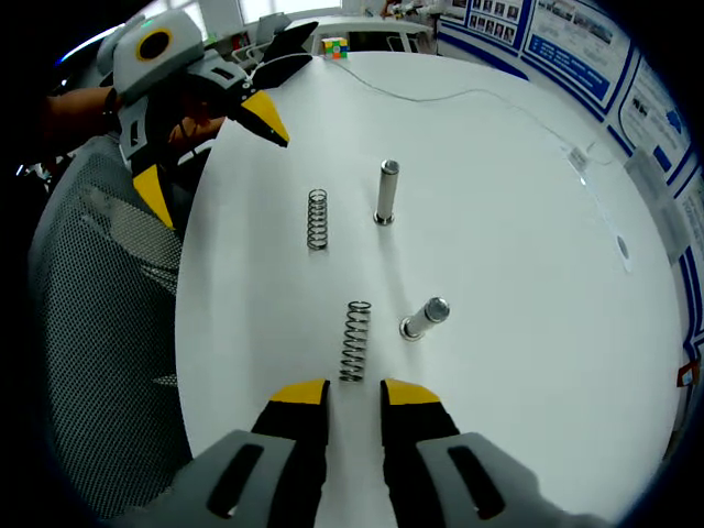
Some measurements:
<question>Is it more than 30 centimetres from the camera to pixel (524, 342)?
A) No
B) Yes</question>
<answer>A</answer>
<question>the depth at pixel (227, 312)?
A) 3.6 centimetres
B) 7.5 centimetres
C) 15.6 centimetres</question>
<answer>C</answer>
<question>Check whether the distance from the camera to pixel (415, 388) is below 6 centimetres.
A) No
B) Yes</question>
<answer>A</answer>
